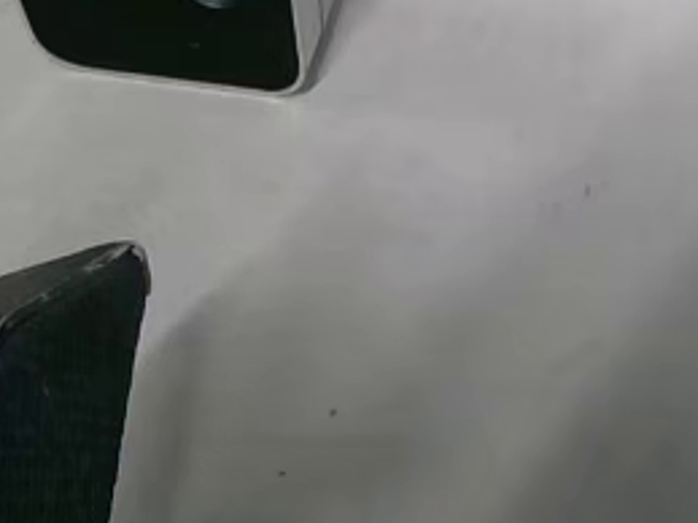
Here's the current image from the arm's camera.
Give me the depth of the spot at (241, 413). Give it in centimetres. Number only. 12.1
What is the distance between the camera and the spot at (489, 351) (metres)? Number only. 0.123
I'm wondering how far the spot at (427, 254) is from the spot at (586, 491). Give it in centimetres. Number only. 3.5
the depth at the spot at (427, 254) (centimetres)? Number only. 13.2
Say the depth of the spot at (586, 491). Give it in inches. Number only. 4.4
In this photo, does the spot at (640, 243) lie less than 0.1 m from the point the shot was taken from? no
